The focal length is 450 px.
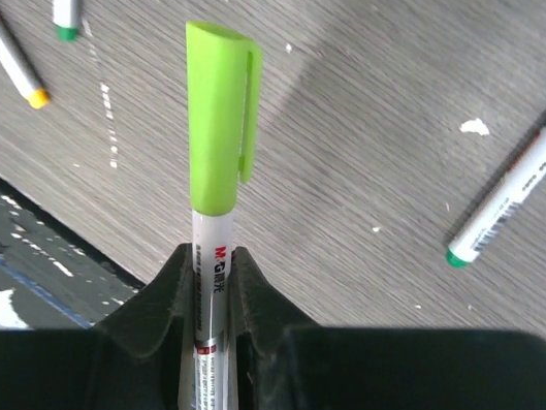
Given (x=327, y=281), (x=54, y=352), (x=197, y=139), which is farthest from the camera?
(x=327, y=281)

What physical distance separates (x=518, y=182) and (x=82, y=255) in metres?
0.246

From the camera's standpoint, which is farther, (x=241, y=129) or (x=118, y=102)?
(x=118, y=102)

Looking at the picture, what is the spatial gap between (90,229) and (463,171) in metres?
0.211

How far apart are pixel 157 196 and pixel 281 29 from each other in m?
0.113

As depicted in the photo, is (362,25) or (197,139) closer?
(197,139)

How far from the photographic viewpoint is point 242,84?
88mm

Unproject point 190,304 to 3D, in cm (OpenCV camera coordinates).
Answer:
(-2.0, 2.4, 10.7)

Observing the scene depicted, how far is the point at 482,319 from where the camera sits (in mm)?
234

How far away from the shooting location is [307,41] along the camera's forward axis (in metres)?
0.190

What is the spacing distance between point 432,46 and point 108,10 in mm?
144

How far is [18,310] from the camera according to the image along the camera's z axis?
1.067 feet

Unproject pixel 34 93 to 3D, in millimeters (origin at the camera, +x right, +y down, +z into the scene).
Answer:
(-127, -60, 224)

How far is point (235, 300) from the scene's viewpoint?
0.332 ft

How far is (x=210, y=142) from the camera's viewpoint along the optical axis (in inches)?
3.67

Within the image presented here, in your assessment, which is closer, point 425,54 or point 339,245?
point 425,54

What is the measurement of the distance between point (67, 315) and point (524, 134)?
302 millimetres

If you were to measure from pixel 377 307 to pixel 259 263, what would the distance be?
0.067 meters

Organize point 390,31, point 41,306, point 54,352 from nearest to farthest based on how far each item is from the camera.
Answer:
point 54,352, point 390,31, point 41,306

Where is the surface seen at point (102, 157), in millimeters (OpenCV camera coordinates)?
(-97, -27, 243)

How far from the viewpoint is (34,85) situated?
22.4 centimetres

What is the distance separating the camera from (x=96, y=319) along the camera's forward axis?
0.311m

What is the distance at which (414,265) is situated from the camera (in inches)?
9.02
